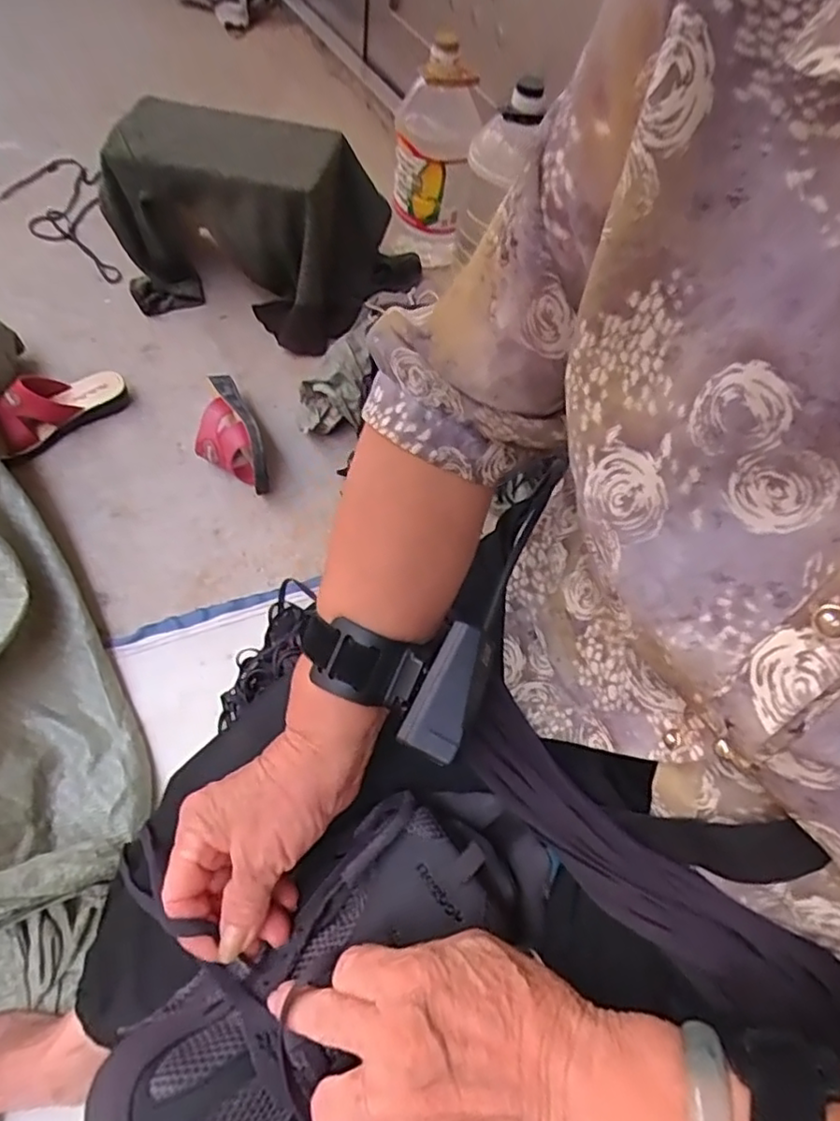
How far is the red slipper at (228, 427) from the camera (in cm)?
97.2
